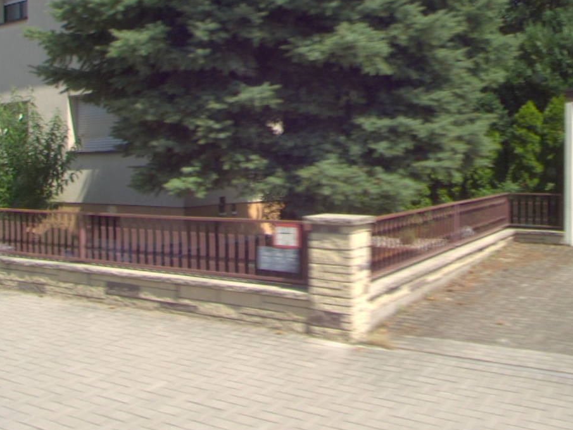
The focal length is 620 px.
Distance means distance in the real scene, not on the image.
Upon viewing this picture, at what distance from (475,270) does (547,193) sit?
450cm

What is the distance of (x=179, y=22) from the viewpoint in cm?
642

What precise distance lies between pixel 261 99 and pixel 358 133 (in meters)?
1.24

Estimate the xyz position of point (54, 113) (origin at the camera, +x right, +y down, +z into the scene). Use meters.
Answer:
(-5.42, -2.31, 14.61)

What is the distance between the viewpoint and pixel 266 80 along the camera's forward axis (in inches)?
269

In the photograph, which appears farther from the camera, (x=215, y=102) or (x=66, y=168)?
(x=66, y=168)

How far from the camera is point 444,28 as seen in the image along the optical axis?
6.35 m

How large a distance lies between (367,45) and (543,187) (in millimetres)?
7089

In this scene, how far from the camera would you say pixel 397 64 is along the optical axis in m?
6.80

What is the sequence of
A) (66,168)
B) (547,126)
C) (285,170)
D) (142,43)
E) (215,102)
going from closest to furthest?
(142,43), (215,102), (285,170), (547,126), (66,168)

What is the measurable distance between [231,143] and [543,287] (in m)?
3.82

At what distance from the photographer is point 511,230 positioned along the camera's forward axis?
397 inches

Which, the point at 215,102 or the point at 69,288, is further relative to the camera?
the point at 69,288

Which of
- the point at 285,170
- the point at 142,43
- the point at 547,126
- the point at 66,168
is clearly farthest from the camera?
the point at 66,168

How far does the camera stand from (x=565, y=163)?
448 inches

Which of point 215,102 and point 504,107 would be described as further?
point 504,107

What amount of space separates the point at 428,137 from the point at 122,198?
838 centimetres

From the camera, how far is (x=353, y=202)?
21.1 feet

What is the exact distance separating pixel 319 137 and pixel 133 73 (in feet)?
8.59

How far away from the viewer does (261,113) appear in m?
6.69

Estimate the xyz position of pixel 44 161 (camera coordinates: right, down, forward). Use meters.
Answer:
(-4.67, -1.00, 12.14)

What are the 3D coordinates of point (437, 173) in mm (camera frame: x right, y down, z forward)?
(1803, -473, 7312)

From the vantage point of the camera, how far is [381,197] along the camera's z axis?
643 cm
